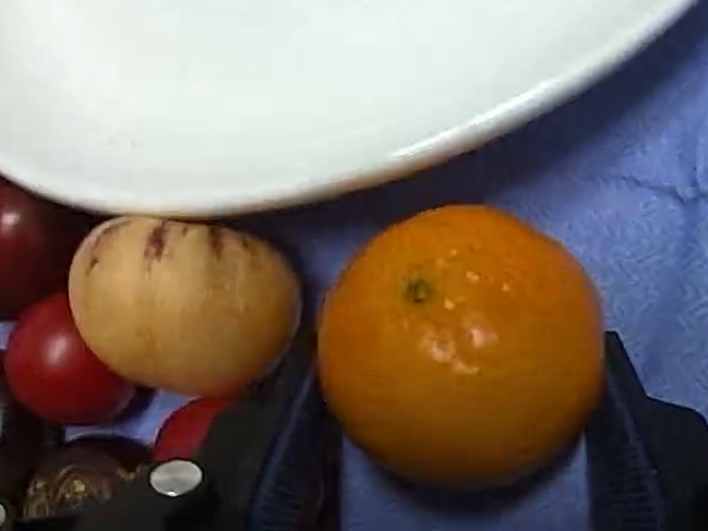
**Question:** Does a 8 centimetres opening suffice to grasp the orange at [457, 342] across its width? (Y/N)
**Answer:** Y.

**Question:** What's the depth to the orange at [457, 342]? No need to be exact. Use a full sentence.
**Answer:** The camera depth at the orange at [457, 342] is 9 centimetres.

